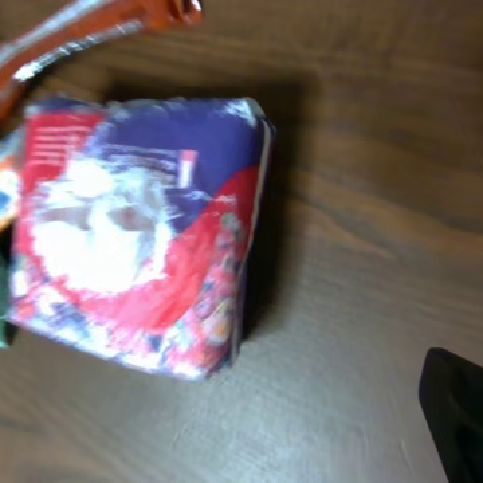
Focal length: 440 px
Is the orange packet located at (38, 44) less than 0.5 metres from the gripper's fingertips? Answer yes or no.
Yes
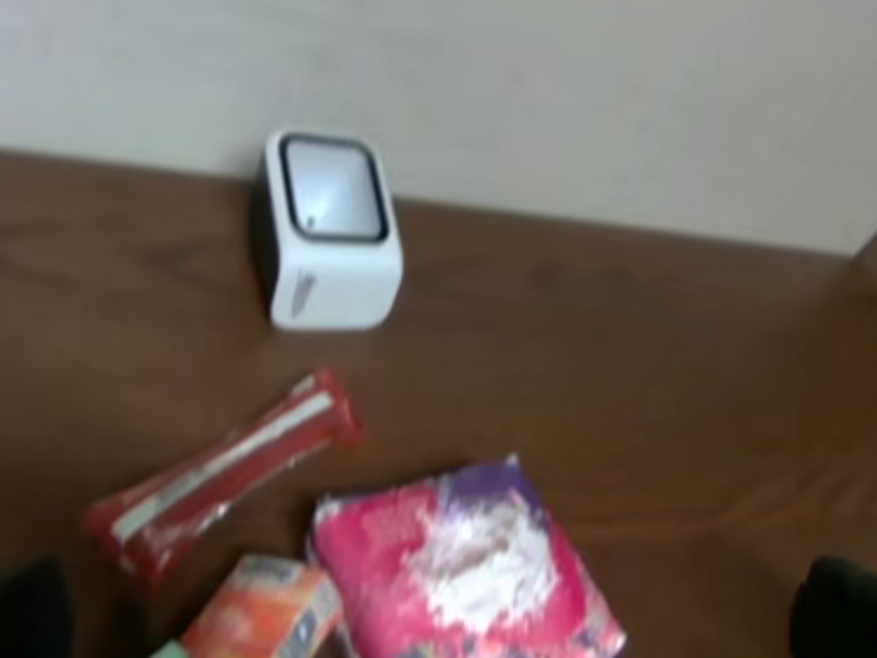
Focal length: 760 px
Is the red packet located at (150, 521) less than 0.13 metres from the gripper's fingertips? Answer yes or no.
No
